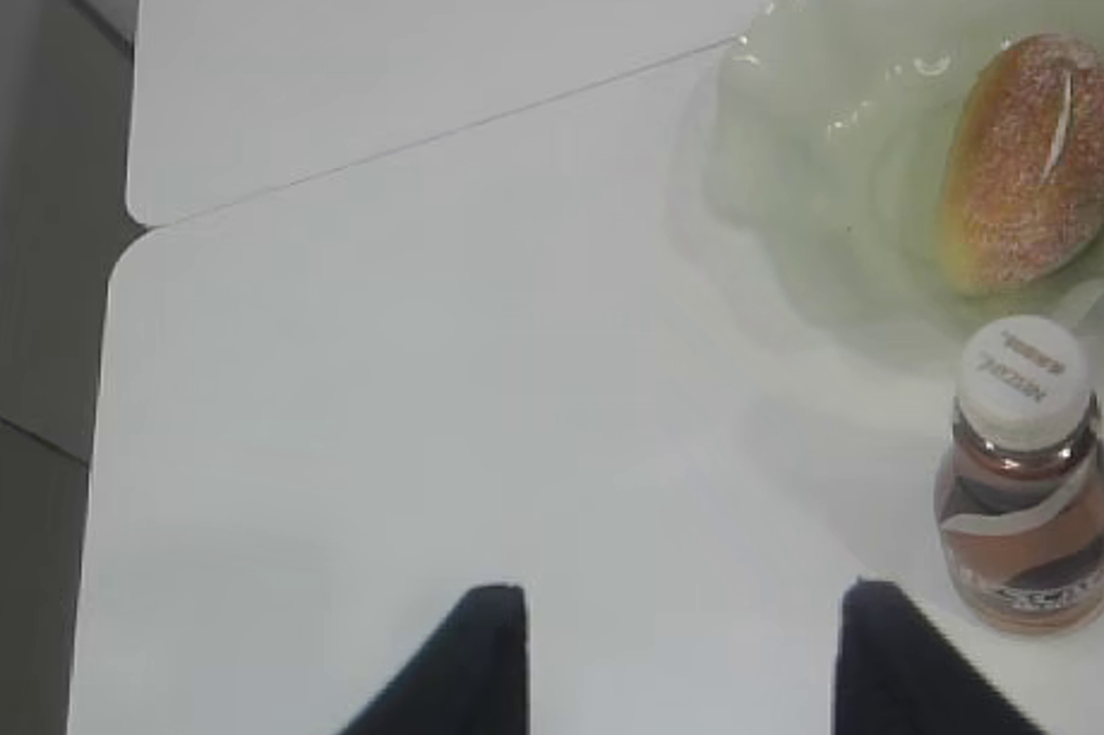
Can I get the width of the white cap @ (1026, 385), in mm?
31mm
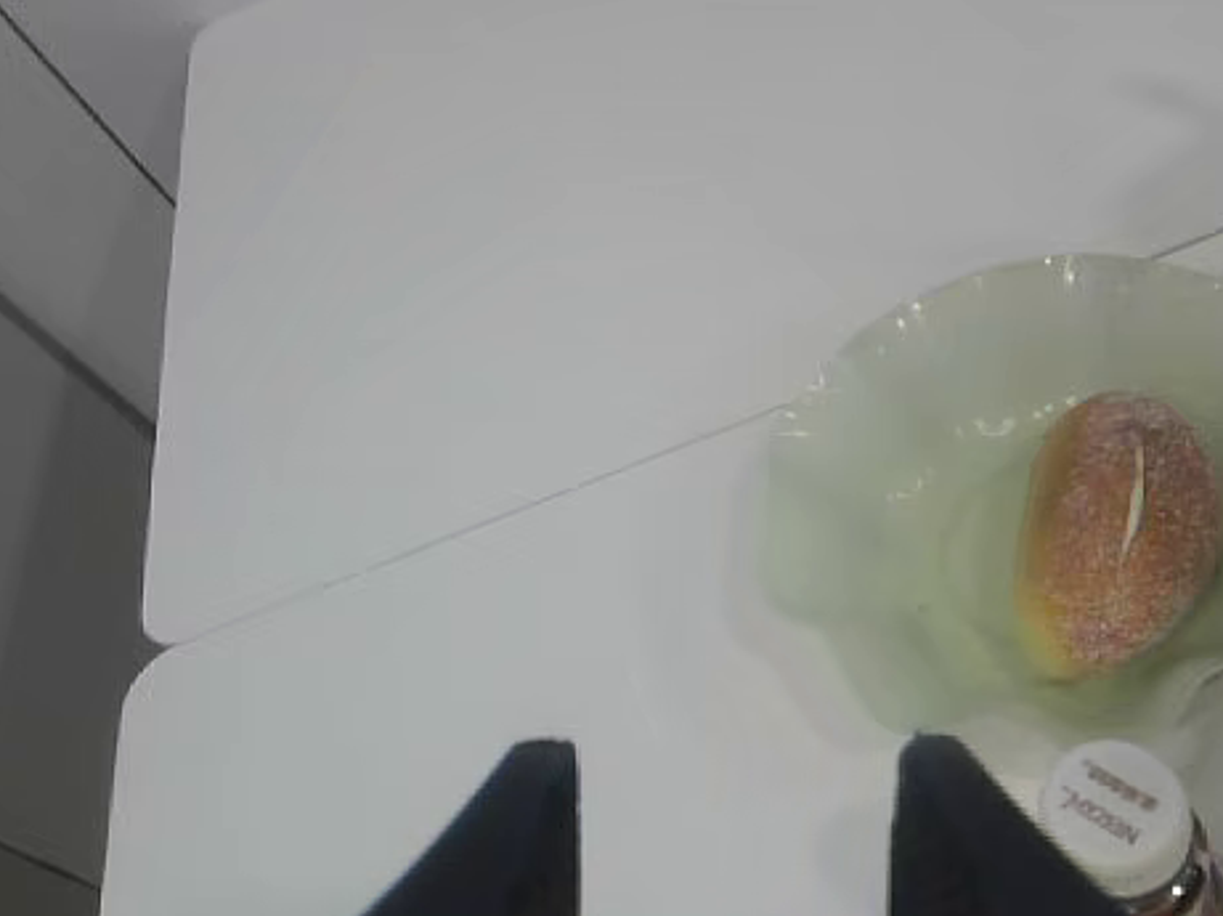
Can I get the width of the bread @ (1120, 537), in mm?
67mm
